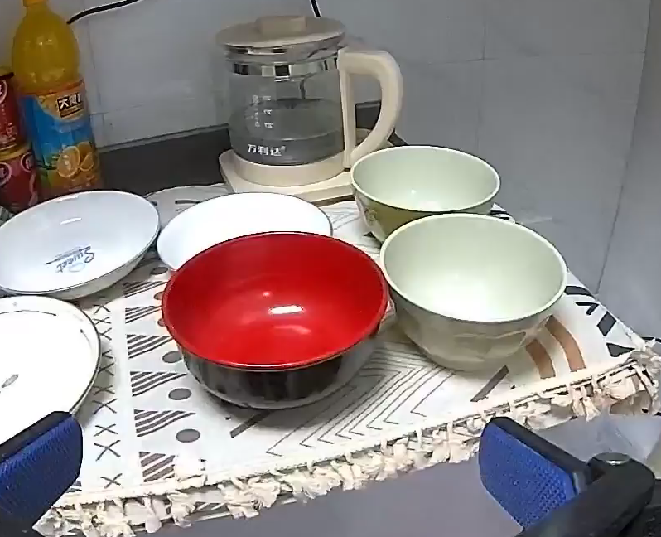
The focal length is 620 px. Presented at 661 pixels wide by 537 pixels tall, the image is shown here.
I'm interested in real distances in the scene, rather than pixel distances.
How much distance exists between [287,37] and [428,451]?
440 mm

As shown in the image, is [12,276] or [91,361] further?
[12,276]

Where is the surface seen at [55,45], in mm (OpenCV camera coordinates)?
(-304, -251, 609)

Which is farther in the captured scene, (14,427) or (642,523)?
(14,427)

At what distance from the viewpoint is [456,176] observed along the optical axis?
0.648 meters

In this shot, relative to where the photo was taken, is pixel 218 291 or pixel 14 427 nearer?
pixel 14 427

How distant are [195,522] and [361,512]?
0.214m

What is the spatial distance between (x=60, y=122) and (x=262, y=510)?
478mm

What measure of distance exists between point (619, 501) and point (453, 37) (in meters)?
0.893

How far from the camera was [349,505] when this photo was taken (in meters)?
0.572

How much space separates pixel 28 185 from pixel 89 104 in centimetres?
13.2

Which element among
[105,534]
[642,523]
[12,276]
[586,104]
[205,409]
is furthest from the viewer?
[586,104]

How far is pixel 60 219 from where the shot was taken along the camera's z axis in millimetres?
655

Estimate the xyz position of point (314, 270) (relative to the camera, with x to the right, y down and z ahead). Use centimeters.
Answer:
(-1.3, 0.2, 50.8)

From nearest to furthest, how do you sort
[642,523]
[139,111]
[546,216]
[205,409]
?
[642,523] < [205,409] < [139,111] < [546,216]

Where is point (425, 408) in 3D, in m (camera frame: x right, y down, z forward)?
(0.073, 0.105, 0.456)

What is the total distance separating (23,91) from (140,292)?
0.947 ft

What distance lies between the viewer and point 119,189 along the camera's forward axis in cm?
74.3

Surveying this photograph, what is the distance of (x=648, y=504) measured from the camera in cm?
8.1

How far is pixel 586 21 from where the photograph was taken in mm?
938

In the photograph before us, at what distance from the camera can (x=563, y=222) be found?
3.815 ft

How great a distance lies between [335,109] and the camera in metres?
0.671

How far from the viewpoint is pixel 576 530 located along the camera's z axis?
7.0cm
